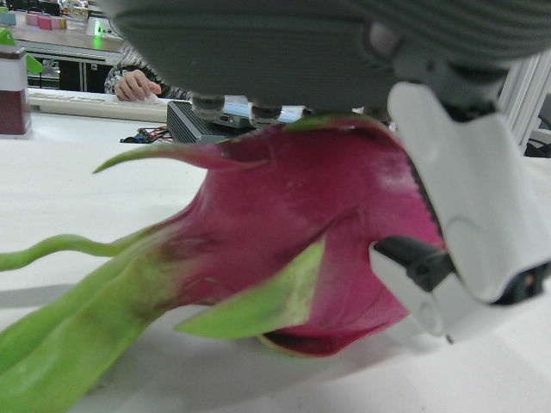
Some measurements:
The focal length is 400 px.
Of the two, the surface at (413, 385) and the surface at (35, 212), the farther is the surface at (35, 212).
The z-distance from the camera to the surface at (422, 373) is 18.6cm.
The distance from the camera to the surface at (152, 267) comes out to 14.1cm.
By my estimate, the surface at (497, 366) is 19.8cm from the camera.
